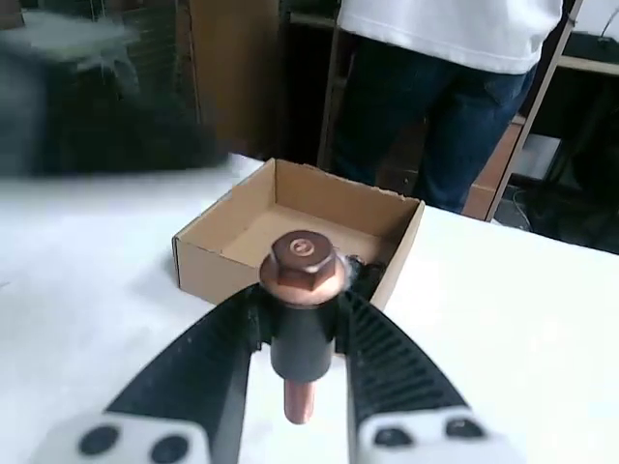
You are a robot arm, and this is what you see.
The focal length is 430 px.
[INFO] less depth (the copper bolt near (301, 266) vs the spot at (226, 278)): the copper bolt near (301, 266)
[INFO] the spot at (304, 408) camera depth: 6 in
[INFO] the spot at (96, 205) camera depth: 17 in
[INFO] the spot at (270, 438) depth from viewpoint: 10 in
